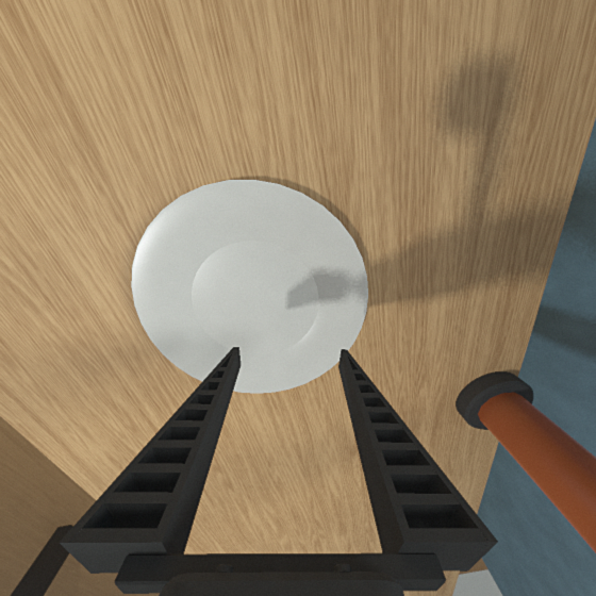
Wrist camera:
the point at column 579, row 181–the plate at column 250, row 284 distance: 21.0 in
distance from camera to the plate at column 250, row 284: 8.2 in
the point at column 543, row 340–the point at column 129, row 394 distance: 28.7 in
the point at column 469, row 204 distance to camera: 7.7 in
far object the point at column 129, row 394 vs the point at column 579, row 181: The point at column 579, row 181
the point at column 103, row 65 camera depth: 5.7 in
